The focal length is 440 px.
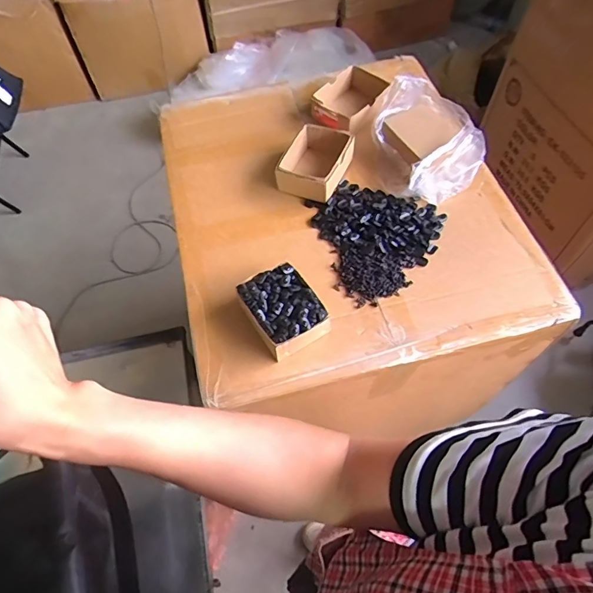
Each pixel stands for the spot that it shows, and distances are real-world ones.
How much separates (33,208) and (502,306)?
6.620ft

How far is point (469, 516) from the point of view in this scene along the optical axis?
25.7 centimetres

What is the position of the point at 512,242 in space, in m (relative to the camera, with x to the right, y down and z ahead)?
(0.390, -0.097, 0.815)

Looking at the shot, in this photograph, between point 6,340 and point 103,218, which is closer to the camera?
point 6,340

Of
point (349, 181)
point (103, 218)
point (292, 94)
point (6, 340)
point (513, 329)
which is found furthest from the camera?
point (103, 218)

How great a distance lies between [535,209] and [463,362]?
1.28 m

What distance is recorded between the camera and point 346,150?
0.83 meters

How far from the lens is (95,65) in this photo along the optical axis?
2163 mm

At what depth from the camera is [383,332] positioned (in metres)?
0.69

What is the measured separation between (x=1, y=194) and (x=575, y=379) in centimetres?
245.0

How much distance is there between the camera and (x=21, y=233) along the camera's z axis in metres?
1.86

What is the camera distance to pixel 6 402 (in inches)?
9.54

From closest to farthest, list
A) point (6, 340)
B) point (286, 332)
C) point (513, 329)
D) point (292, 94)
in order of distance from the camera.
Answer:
point (6, 340) → point (286, 332) → point (513, 329) → point (292, 94)

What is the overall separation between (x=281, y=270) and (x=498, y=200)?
18.91 inches

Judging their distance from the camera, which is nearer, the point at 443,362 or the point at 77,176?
the point at 443,362

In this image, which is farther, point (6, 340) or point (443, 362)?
point (443, 362)

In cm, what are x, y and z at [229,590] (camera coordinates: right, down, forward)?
(-17.9, 78.8, 116.1)

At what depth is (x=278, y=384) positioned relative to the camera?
0.64 meters

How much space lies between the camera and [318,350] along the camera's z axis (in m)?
0.67

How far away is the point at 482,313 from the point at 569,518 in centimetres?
52.9

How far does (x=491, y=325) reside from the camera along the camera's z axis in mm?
701

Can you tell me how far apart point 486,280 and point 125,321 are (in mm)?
1351

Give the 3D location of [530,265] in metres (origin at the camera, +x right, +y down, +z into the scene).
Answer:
(0.406, -0.054, 0.781)
